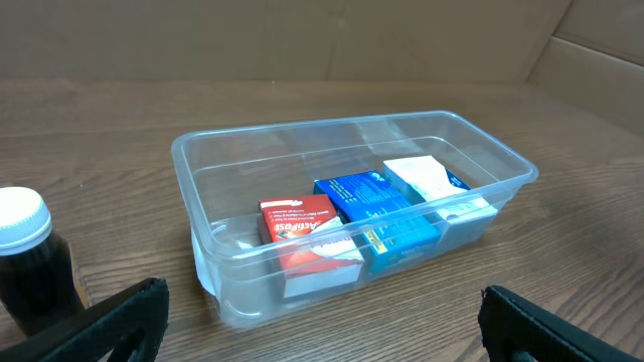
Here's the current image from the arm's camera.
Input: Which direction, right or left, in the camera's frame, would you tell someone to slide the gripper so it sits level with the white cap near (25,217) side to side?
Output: left
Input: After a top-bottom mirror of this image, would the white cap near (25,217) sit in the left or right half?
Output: left
